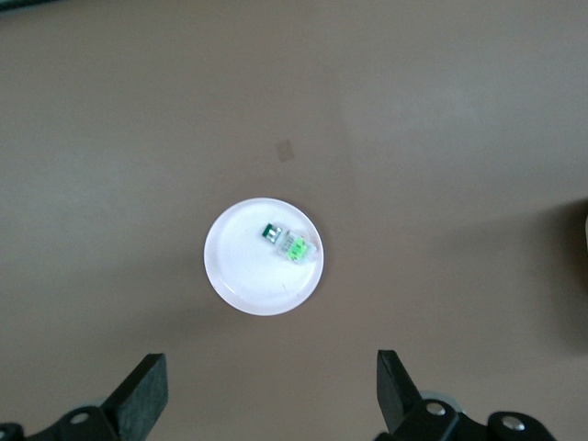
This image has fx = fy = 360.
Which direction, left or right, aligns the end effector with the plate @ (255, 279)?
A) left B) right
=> A) left
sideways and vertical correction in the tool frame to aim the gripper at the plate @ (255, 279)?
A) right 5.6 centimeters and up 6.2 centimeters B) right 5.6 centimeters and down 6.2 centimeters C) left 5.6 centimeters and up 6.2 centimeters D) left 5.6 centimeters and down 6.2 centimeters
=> D) left 5.6 centimeters and down 6.2 centimeters
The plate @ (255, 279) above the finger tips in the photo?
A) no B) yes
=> B) yes
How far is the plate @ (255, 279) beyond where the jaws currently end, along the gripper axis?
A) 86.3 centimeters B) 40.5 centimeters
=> B) 40.5 centimeters
